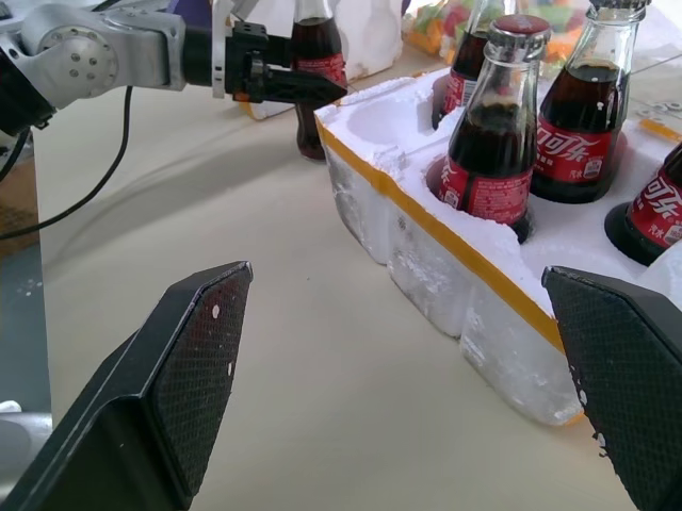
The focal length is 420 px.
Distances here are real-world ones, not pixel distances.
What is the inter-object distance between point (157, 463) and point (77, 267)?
37.1 cm

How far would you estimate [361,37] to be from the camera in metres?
0.54

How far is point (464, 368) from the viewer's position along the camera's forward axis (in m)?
0.27

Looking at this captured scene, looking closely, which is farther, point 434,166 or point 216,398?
point 434,166

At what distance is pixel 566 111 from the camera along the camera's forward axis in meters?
0.24

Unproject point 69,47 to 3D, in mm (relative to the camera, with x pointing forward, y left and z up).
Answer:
(298, 193, 149)

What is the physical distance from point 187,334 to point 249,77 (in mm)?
335

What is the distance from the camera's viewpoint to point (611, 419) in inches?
2.92

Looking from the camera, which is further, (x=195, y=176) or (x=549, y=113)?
(x=195, y=176)

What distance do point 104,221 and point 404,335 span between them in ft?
1.02

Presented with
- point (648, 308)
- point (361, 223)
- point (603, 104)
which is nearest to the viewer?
point (648, 308)

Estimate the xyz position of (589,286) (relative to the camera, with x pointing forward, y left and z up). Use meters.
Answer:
(0.083, -0.050, -0.007)

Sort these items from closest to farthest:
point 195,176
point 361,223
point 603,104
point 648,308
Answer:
point 648,308 < point 603,104 < point 361,223 < point 195,176

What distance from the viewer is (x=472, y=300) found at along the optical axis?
0.740ft

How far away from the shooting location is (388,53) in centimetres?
56.7

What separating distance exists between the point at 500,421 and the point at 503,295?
96 mm

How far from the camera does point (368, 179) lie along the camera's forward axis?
0.879 ft

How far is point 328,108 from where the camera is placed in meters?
0.30

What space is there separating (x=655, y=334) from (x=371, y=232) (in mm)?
246

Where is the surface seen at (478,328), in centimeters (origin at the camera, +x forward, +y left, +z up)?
(23.1, -7.8, -4.1)

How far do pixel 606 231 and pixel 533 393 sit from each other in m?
0.11

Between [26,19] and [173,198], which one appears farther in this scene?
[173,198]

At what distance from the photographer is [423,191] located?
233mm
